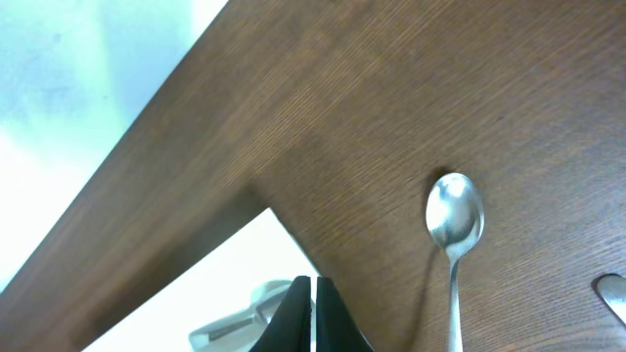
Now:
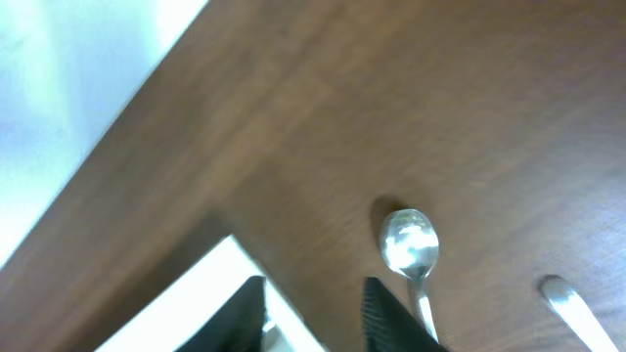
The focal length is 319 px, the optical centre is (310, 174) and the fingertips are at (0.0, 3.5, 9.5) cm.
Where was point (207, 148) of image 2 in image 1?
[249, 118]
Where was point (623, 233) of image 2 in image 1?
out of view
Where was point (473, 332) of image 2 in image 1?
[514, 325]
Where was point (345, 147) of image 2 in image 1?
[393, 123]
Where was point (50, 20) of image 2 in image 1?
out of view
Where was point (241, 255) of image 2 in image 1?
[279, 228]
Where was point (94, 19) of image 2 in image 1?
out of view
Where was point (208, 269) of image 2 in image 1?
[246, 240]
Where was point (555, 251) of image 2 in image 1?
[617, 248]
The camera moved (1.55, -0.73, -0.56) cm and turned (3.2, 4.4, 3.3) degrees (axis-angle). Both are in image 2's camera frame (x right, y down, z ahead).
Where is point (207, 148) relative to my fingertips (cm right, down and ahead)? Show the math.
Match in image 1: (249, 118)
Lens distortion: small
Corrected for the turn = (249, 118) rotated by (-3.2, -4.4, -3.3) degrees = (221, 140)
Shift in x = 221 − 207 = 14 px
Pixels from centre = 221 − 310 = -89 px
Depth = (focal length × move right − pixels from centre × move ahead) / shift = (319 × 1.55 − (-89) × (-0.56)) / 14 = (494.45 − 49.84) / 14 = 444.61 / 14 = 31.8 cm
Right of the camera = (x − centre x) × depth / focal length = (207 − 310) × 31.8 / 319 = -10.3 cm
Down from the camera = (y − centre y) × depth / focal length = (148 − 174) × 31.8 / 319 = -2.6 cm
Offset = (right, down, depth) − fingertips = (-10.3, -2.6, 31.8) − (0.0, 3.5, 9.5) = (-10.3, -6.1, 22.3) cm
Would the fingertips close on that exact spot? no
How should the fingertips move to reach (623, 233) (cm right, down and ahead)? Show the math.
Match in image 1: out of view, so can't triangulate
Estimated depth ≈ 22.7 cm
Right of the camera ≈ 22.6 cm
Down from the camera ≈ 4.2 cm
Offset = (right, down, depth) − fingertips = (22.6, 4.2, 22.7) − (0.0, 3.5, 9.5) = (22.6, 0.7, 13.2) cm
Would the fingertips close on that exact spot? no
